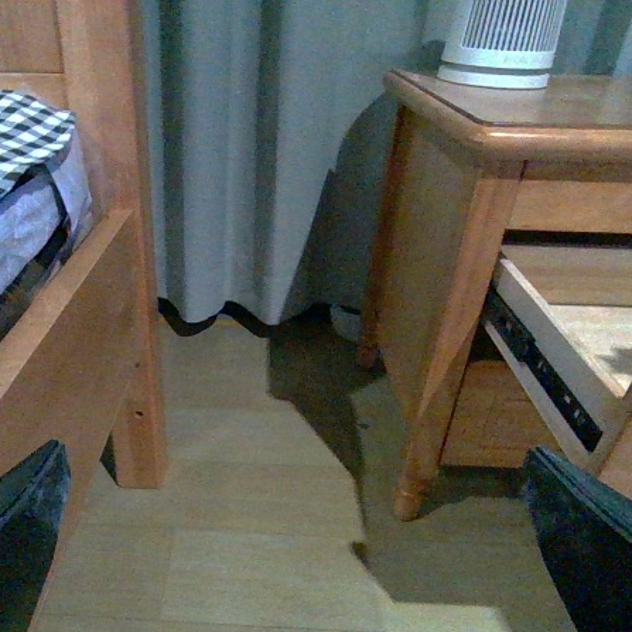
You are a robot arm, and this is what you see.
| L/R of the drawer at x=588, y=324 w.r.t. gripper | right |
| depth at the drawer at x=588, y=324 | 427 millimetres |
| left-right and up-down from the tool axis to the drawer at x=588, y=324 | 257 millimetres right / 129 millimetres down |
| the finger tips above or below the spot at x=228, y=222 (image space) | below |
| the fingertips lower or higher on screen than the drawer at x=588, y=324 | lower |
